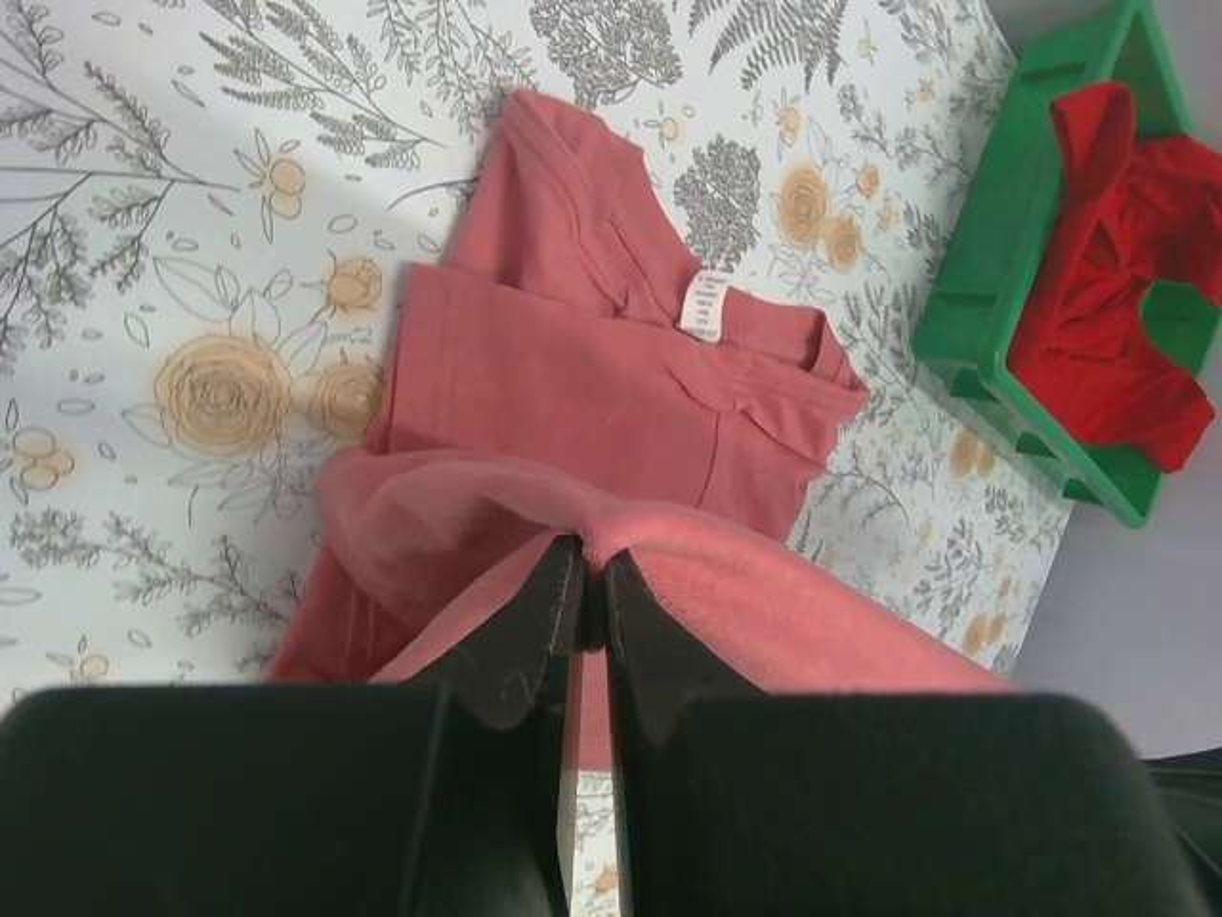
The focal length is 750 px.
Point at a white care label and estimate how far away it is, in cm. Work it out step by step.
Position in the image: (707, 291)
Endpoints: (697, 338), (713, 269)
Apparent size = √((713 - 697)² + (338 - 269)²) = 71 px
Actual size ≈ 3.2 cm
Depth = focal length × actual size / apparent size = 750 × 3.2 / 71 = 33.8 cm
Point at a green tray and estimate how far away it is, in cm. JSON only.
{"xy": [1007, 218], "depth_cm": 44.0}
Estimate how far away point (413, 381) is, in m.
0.268
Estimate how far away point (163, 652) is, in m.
0.241
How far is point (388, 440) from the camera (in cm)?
26.7
